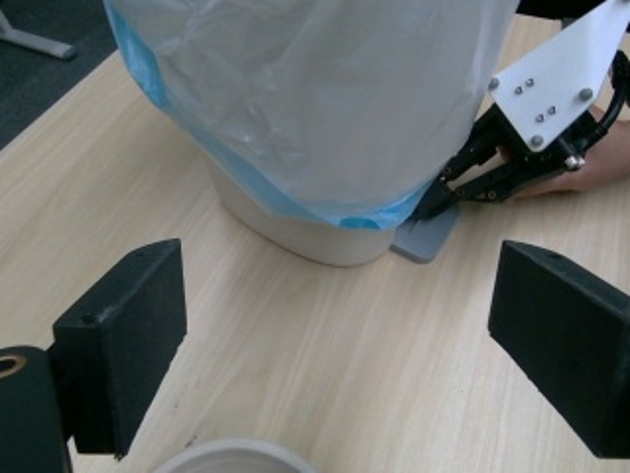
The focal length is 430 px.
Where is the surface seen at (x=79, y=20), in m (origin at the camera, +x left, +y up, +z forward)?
(1.018, 0.933, 1.803)

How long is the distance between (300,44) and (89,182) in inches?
12.40

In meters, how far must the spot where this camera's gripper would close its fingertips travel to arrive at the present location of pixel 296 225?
0.201

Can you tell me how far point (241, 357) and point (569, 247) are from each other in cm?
27.6

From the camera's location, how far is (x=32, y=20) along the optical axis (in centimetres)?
181.5

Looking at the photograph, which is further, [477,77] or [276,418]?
[276,418]

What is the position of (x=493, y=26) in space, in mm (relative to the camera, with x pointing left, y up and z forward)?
(-84, 99, 202)

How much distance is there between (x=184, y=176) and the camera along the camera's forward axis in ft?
1.329

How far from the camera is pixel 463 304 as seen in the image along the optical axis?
1.072ft

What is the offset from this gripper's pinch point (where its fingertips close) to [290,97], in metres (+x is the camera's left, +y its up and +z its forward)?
(0.017, 0.071, 0.080)

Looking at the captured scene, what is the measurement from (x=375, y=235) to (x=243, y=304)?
4.48 inches

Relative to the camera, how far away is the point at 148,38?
0.674ft

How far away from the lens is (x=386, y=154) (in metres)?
0.227

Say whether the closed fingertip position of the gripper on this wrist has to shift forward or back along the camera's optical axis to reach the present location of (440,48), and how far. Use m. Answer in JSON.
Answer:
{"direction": "forward", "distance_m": 0.066}

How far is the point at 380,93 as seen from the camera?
18.8 cm

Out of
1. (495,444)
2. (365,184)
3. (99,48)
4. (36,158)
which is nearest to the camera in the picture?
(365,184)

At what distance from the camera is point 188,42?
0.181m

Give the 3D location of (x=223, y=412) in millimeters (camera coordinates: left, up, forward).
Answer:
(62, -119, 286)

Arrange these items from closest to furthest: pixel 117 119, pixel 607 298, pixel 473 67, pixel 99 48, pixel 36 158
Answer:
pixel 607 298 < pixel 473 67 < pixel 36 158 < pixel 117 119 < pixel 99 48

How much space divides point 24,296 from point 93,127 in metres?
0.200

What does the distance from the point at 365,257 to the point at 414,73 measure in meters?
0.173

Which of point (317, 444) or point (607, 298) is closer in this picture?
point (607, 298)

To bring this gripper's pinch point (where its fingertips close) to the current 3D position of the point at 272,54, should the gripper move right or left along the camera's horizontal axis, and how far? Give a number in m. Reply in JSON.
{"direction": "left", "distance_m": 0.024}

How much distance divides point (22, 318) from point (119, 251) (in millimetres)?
87

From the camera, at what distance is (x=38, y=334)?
317mm

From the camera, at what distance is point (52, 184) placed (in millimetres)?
403
